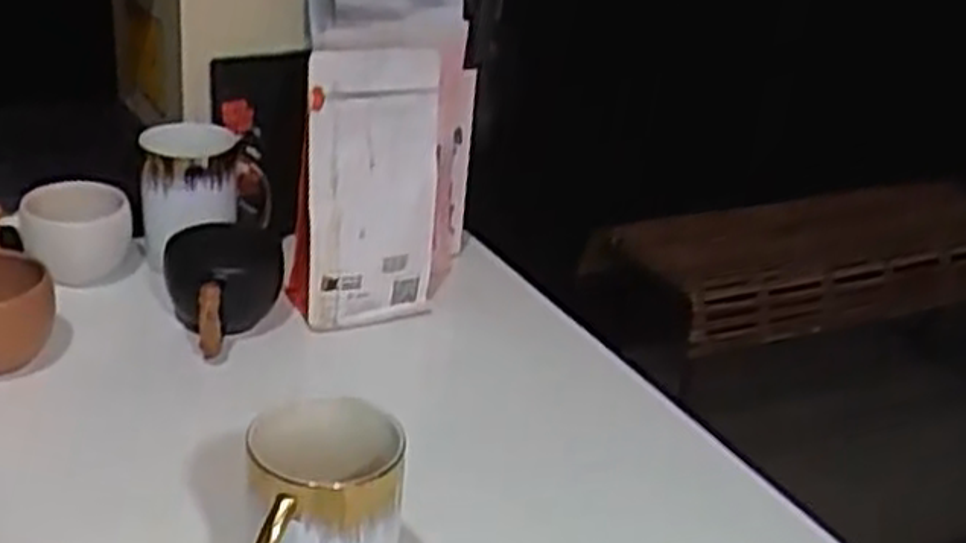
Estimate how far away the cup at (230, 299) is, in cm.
76.3
